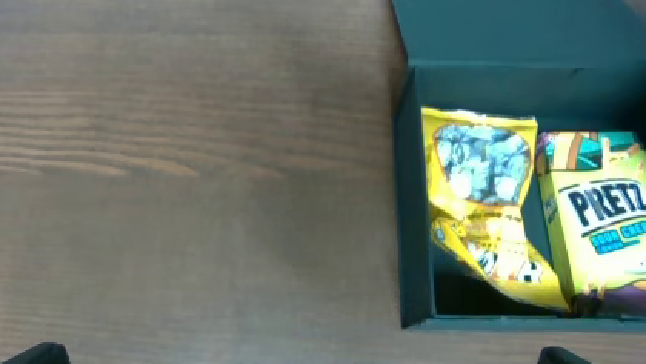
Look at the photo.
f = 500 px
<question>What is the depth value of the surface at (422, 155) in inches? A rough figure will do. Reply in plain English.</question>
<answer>Roughly 14 inches from the viewpoint.</answer>
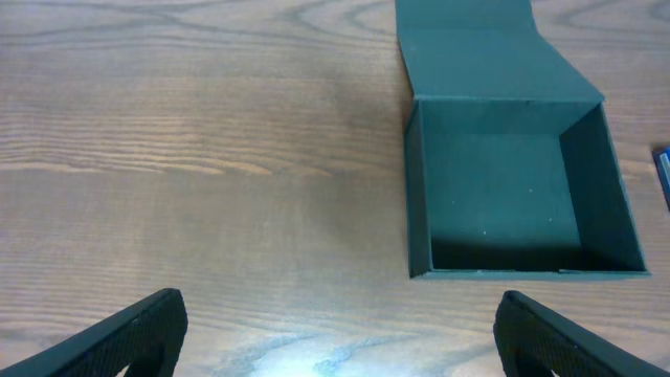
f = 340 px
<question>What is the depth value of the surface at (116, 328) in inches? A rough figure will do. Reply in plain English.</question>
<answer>Roughly 3 inches from the viewpoint.</answer>
